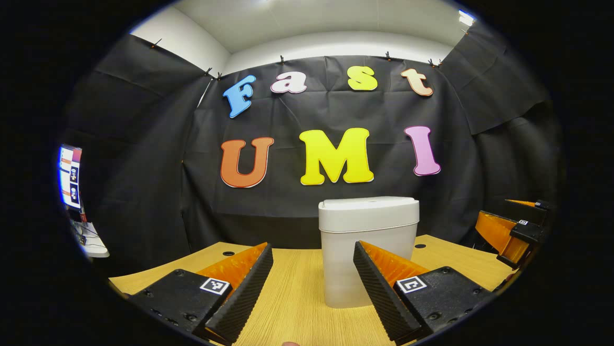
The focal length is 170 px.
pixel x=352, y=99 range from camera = 80 cm.
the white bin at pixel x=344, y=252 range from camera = 24 cm.
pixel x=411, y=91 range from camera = 74 cm.
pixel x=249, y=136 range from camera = 83 cm.
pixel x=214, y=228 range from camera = 72 cm.
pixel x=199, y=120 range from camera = 82 cm.
